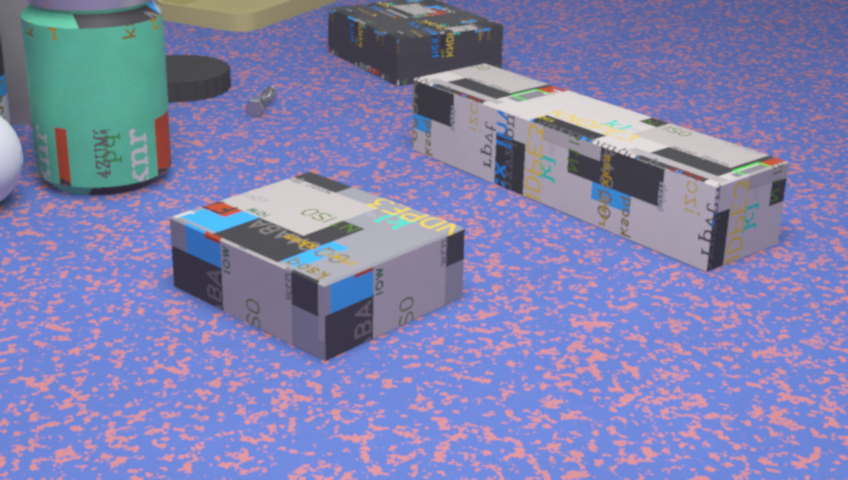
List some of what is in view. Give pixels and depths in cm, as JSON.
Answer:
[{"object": "box", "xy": [318, 262], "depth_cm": 43.2}]

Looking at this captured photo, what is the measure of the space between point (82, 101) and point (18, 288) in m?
0.101

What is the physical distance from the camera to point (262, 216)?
469mm

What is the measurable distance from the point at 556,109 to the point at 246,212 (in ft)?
0.546

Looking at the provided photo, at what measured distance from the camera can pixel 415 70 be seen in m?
0.731

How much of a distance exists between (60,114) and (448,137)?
0.580ft

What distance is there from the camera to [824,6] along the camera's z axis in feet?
3.095

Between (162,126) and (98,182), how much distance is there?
0.125 feet

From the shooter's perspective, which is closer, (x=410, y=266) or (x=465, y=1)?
(x=410, y=266)

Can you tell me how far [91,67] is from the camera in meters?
0.536

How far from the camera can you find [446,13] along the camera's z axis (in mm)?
775

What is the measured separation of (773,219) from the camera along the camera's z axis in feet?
1.704

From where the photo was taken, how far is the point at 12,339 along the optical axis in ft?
1.439

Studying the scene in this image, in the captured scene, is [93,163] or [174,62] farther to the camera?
[174,62]

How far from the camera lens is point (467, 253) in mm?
514

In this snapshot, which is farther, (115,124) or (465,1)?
(465,1)

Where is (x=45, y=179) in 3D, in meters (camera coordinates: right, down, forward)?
(-0.168, -0.027, 0.565)

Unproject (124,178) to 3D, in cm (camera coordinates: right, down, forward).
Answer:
(-13.1, -2.7, 55.9)
